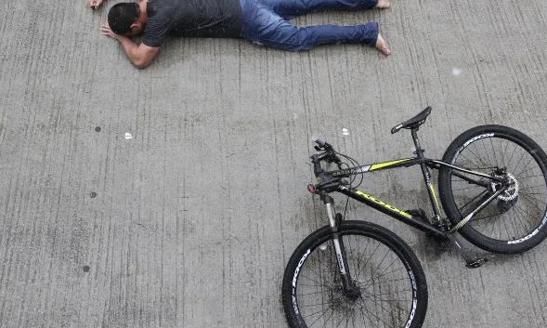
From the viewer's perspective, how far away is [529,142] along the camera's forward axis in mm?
4183

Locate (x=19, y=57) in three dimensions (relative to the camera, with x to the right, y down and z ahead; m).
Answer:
(-2.12, -0.89, 4.62)

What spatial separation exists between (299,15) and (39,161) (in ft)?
8.20

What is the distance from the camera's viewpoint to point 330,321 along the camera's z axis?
153 inches

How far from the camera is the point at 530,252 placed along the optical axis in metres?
4.15

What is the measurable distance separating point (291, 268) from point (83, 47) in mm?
2574

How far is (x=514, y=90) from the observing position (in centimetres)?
473

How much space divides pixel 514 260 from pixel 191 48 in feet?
9.97

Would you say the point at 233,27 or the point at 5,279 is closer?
the point at 5,279

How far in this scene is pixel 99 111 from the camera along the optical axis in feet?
14.6

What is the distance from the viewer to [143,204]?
416 centimetres

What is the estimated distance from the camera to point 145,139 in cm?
437

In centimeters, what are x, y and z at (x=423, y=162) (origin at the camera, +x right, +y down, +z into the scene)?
(106, -1, 395)

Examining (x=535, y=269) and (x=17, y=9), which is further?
(x=17, y=9)

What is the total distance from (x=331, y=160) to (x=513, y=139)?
1.43 metres

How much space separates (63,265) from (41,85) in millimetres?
1522

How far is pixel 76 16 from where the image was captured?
15.8 ft

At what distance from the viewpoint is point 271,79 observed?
4.65 m

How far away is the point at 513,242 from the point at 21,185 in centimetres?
363

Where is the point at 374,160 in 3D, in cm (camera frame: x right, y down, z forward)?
(80, -3, 440)
